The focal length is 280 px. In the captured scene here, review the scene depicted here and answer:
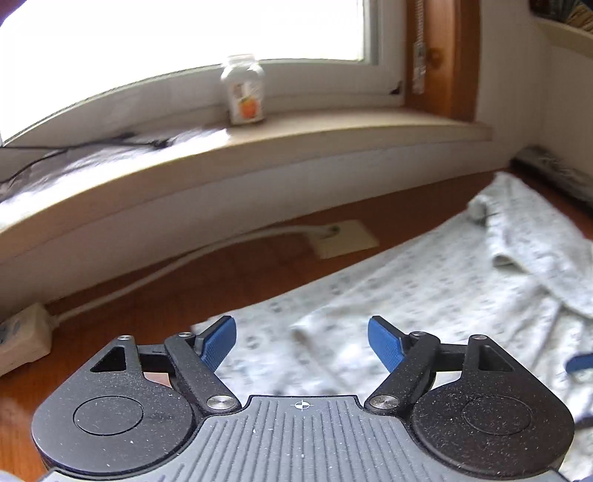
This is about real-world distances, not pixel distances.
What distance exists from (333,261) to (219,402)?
22.0cm

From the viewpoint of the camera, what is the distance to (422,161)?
389 mm

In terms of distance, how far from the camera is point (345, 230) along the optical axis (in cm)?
31.4

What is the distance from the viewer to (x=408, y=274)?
0.236 meters

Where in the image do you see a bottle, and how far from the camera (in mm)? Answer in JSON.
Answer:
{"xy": [244, 89], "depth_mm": 260}

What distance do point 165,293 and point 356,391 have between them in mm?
188

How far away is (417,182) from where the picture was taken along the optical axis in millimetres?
409

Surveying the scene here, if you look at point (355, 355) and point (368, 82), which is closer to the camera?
point (355, 355)

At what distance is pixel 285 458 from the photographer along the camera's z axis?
40mm

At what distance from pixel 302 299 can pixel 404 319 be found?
0.082 metres

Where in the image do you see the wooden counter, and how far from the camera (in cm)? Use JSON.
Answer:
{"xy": [230, 267], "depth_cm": 26.6}

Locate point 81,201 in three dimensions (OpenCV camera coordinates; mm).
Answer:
(-174, -38, 169)

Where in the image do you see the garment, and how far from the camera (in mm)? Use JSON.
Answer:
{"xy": [426, 289], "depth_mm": 220}

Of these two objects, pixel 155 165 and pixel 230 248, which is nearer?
pixel 155 165

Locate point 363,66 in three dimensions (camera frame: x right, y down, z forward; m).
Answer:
(0.100, -0.288, 0.362)

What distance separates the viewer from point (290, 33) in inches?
12.20

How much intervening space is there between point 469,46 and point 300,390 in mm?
508

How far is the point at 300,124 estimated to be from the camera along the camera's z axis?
269 mm

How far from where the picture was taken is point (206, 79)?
276 millimetres

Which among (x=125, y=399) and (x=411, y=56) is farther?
(x=411, y=56)
